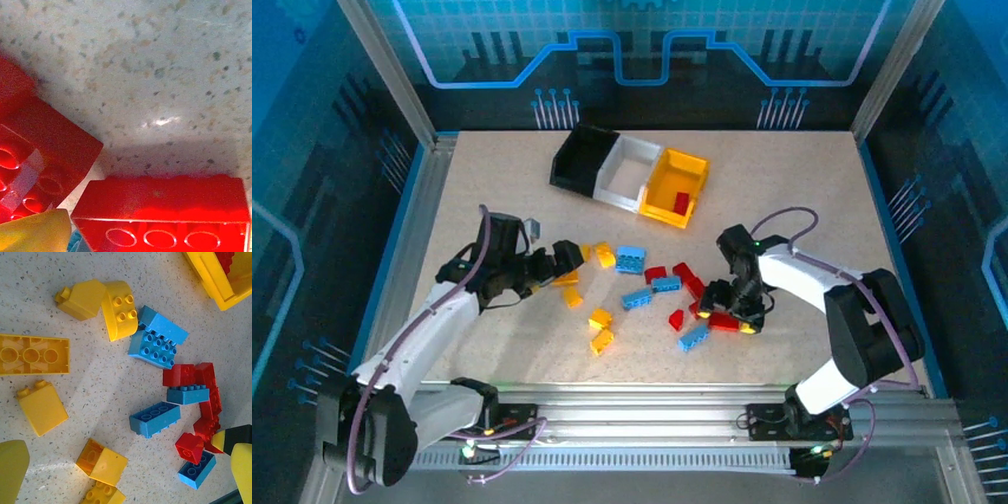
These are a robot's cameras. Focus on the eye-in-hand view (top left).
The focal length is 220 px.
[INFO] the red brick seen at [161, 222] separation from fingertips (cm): 1.1
